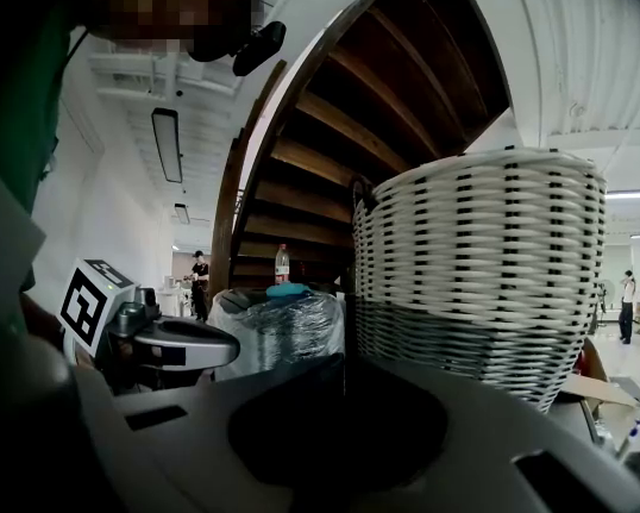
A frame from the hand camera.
From the camera's point of view, which is nearer: the spot at pixel [246, 241] or the spot at pixel [480, 323]?
[a] the spot at pixel [246, 241]
[b] the spot at pixel [480, 323]
=> [b] the spot at pixel [480, 323]
Estimate depth: the spot at pixel [493, 171].
[a] 2 inches
[b] 4 inches
=> [b] 4 inches
What's the depth to the spot at pixel [455, 294]?
[a] 10 inches
[b] 5 inches
=> [b] 5 inches
Estimate the camera's range to the spot at pixel [286, 286].
[a] 15 inches
[b] 31 inches
=> [b] 31 inches
How far back from the lens is the spot at pixel [251, 157]?
[a] 94 inches
[b] 53 inches
=> [b] 53 inches
